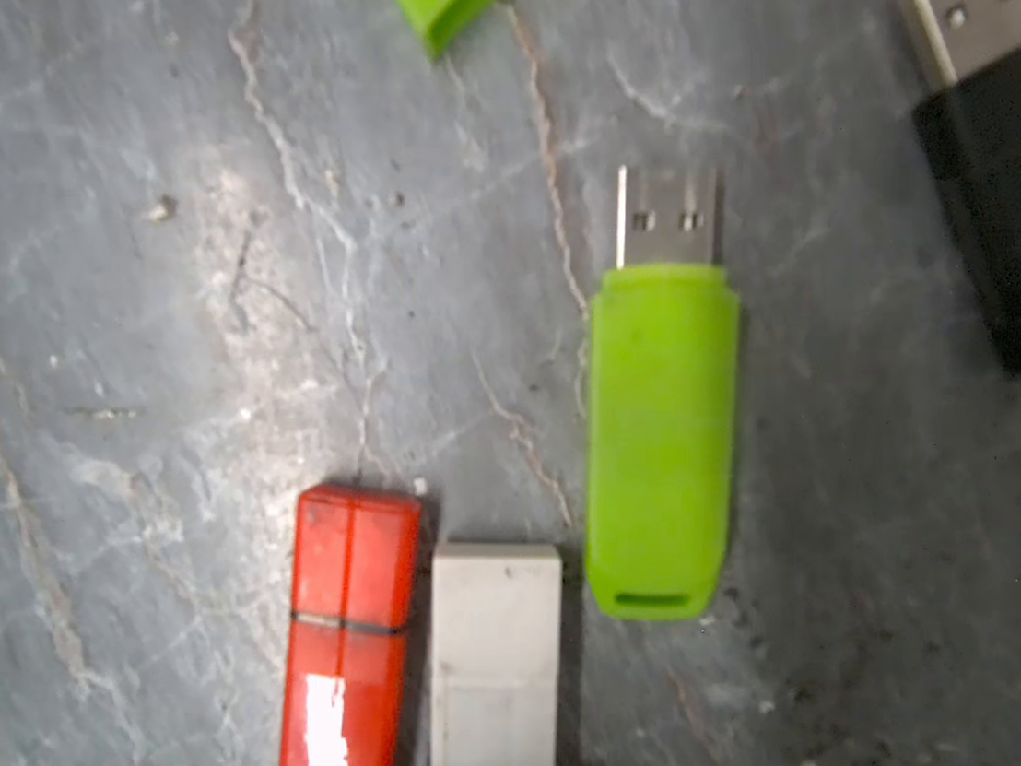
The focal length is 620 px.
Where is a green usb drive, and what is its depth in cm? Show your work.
Pixel: (667, 304)
Edge pixels: (590, 392), (734, 396)
Size in the image = sqrt((734 - 590)^2 + (396 - 392)^2) = 144 px
Real size ≈ 1.8 cm
Depth = focal length * real size / size in the image = 620 * 1.8 / 144 = 7.8 cm
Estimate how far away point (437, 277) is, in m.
0.088
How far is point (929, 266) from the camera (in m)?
0.084
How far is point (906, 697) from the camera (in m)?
0.094
